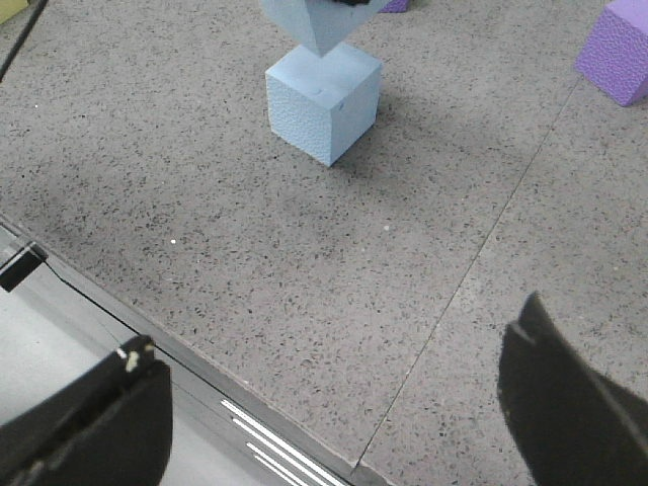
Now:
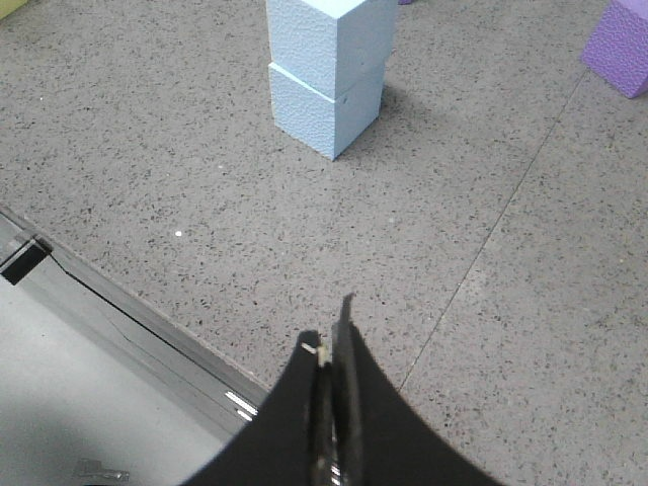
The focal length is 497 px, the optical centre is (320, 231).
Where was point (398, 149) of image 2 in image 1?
[393, 156]
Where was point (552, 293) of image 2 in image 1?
[546, 300]
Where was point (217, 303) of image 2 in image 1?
[211, 311]
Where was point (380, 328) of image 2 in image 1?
[375, 336]
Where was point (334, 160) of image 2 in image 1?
[330, 167]
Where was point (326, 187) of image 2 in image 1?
[321, 195]
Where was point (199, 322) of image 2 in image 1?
[194, 330]
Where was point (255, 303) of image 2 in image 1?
[250, 311]
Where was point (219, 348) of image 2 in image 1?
[213, 357]
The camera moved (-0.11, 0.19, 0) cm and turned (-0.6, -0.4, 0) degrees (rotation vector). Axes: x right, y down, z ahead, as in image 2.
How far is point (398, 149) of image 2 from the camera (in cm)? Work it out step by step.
Match in image 1: (393, 156)
Lens distortion: small
Corrected for the turn = (393, 156) rotated by (0.6, 0.4, 0) degrees = (397, 151)
Parallax in y = 151 - 149 = 2 px, too small to triangulate
Depth ≈ 38.6 cm
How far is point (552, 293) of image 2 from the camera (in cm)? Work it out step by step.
Match in image 1: (546, 300)
Lens distortion: small
Corrected for the turn = (546, 300) rotated by (0.6, 0.4, 0) degrees = (550, 295)
Parallax in x = 550 - 552 = -2 px, too small to triangulate
Depth ≈ 32.2 cm
